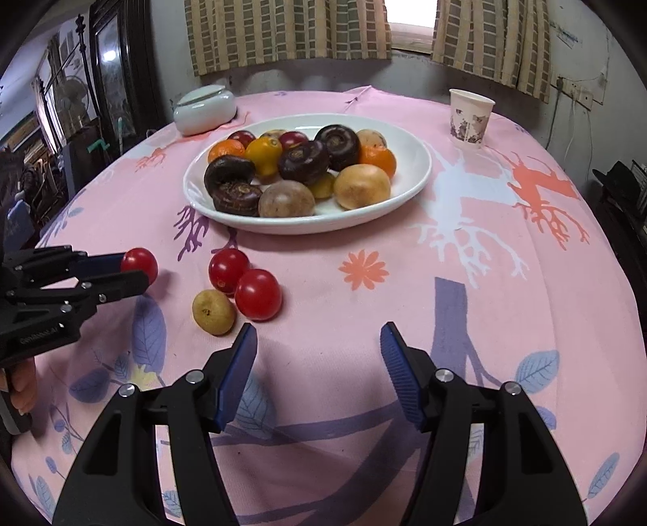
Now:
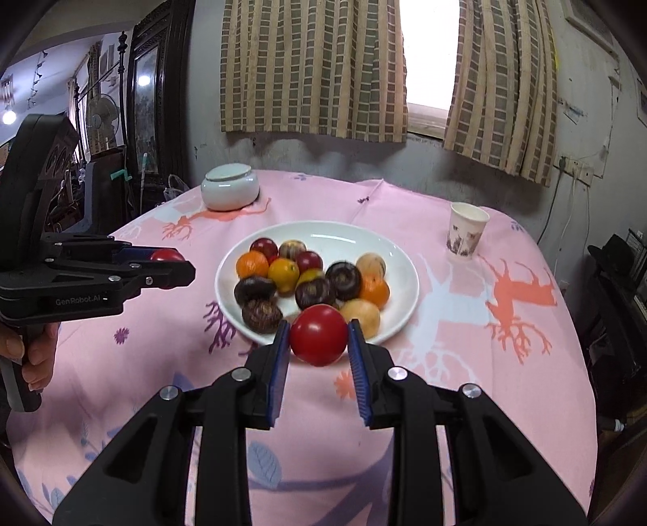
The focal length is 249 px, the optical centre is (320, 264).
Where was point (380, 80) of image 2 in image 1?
[357, 1]
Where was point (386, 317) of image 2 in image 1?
[396, 189]
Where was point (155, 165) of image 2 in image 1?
[131, 127]
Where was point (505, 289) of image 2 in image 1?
[525, 175]
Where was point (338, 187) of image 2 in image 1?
[322, 96]
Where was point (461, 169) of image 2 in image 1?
[454, 83]
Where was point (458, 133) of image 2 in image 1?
[447, 46]
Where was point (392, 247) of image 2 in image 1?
[390, 126]
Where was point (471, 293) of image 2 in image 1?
[489, 174]
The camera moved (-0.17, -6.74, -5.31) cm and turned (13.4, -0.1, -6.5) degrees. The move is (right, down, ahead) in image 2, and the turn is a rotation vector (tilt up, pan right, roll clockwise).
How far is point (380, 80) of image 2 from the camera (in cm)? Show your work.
Match in image 1: (357, 1)
Lens distortion: too large to triangulate
Depth by eye ≈ 69.5 cm
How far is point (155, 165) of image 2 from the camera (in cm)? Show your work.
Match in image 1: (131, 127)
Lens distortion: too large to triangulate
Depth by eye ≈ 121.4 cm
